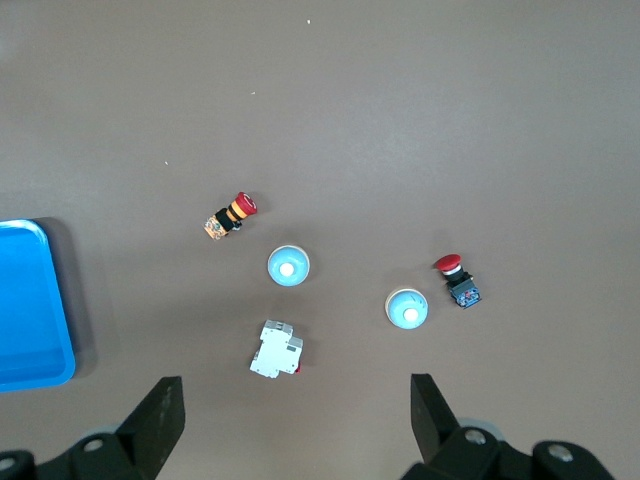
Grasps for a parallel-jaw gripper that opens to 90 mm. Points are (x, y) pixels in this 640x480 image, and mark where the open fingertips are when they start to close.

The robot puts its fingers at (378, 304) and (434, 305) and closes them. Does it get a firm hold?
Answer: Yes

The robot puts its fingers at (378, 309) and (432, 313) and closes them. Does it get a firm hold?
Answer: Yes

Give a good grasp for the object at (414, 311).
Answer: [[383, 320], [427, 292]]

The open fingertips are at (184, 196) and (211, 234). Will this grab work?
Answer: No

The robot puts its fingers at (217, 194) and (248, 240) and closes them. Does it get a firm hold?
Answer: Yes

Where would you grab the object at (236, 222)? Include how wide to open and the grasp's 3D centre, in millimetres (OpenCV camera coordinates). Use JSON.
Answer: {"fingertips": [[221, 202], [245, 231]], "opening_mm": 57, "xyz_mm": [-134, -37, 584]}

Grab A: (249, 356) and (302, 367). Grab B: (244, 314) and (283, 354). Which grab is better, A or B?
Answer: A

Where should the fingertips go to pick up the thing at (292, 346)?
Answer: [[256, 339], [306, 355]]

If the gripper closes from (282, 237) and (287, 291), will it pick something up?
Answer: Yes

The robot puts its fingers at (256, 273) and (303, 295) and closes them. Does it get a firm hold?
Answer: No

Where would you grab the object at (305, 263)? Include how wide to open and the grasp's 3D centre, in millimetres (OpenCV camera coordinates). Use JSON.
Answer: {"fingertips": [[265, 253], [313, 274]], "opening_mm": 81, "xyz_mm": [-50, 34, 593]}

